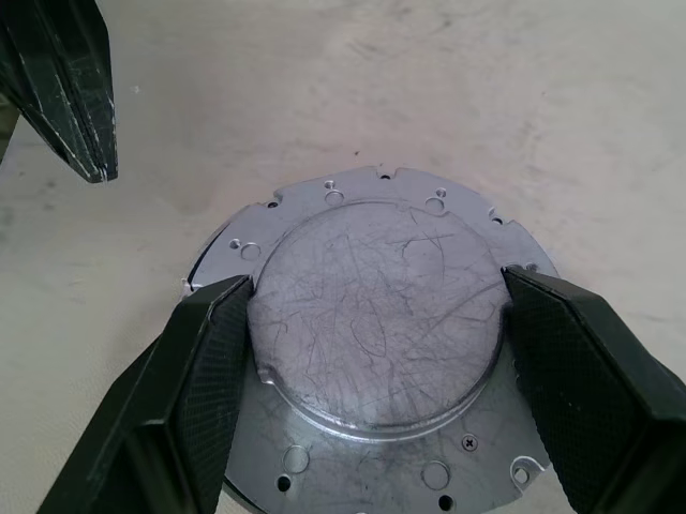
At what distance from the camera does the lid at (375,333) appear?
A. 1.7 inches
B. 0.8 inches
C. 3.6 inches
C
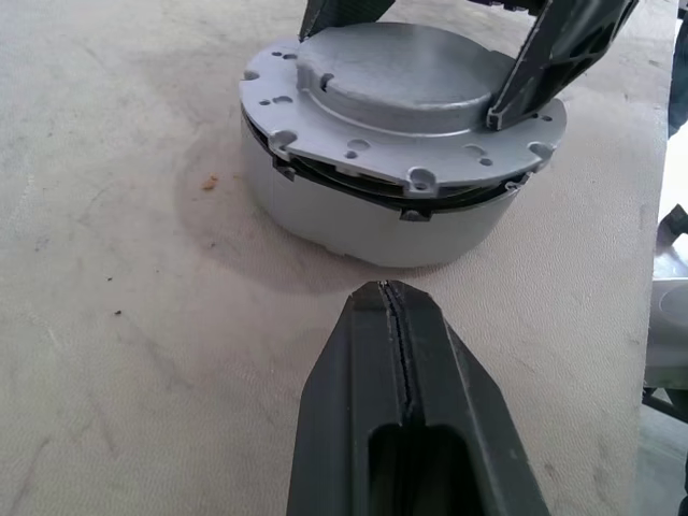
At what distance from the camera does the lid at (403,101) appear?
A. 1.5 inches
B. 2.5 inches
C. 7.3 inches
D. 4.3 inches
D
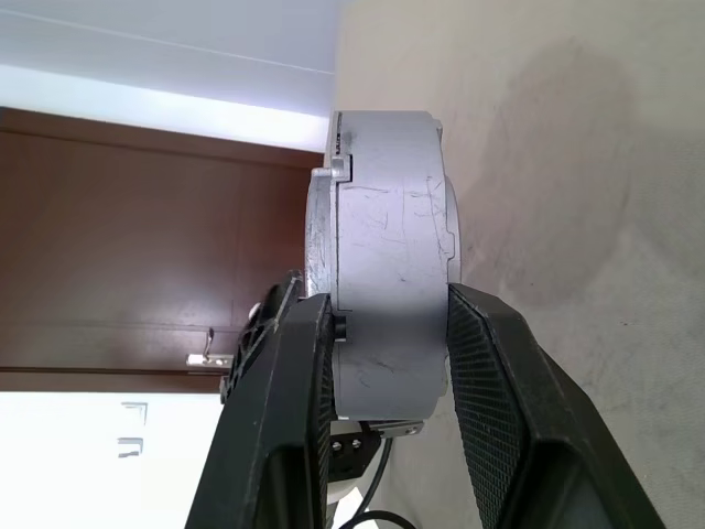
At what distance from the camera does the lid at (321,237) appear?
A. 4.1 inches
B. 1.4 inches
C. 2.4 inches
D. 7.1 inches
A
